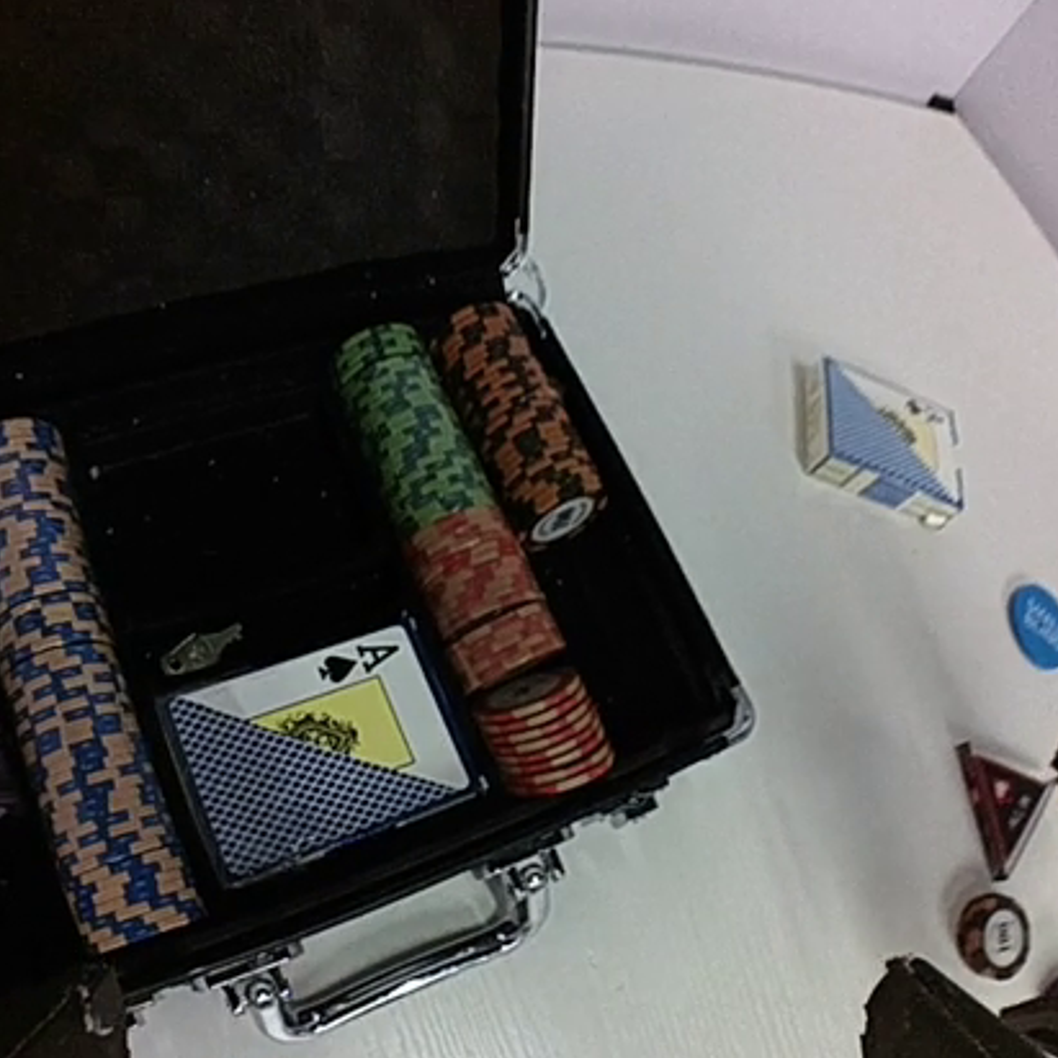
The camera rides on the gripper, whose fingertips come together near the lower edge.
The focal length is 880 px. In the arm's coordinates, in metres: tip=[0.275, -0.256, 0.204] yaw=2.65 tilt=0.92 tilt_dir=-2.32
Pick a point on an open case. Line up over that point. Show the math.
Open case: pixel (140, 155)
Spot straight below the gripper: (308, 979)
Error right in the image ≈ -0.097 m
Error up in the image ≈ 0.255 m
Image right, in the arm's axes = (cos(yaw), sin(yaw)) = (cos(2.65), sin(2.65)) = (-0.882, 0.472)
Image up, in the arm's axes = (-sin(yaw), cos(yaw)) = (-0.472, -0.882)
Move = error right × image right + error up × image up = -0.097 × (-0.882, 0.472) + 0.255 × (-0.472, -0.882) = (-0.035, -0.271) m
Goal = tip + move = (0.275, -0.256) + (-0.035, -0.271) = (0.240, -0.527) m
Distance to move = √((-0.035)² + (-0.271)²) = 0.273 m
Lined up before the move (within 0.02 m)? 0.273 ≥ 0.02, so no
